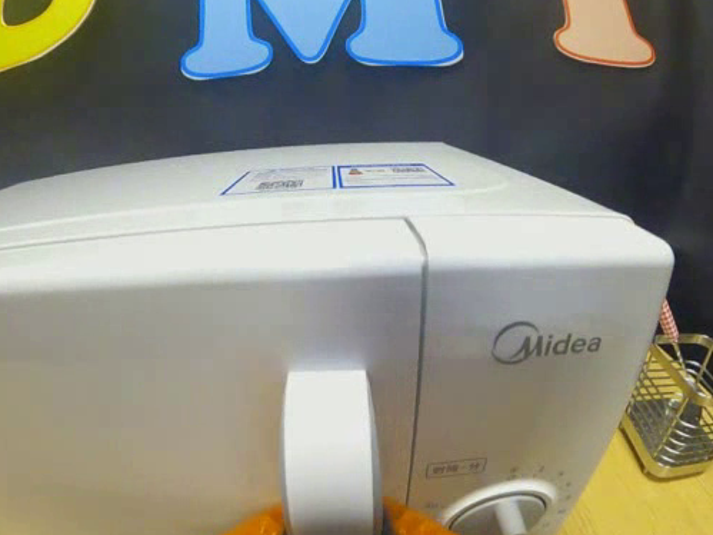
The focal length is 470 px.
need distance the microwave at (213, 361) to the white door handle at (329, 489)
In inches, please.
1.7
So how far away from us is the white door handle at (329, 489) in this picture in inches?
3.5
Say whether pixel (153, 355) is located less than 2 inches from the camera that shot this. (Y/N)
N.
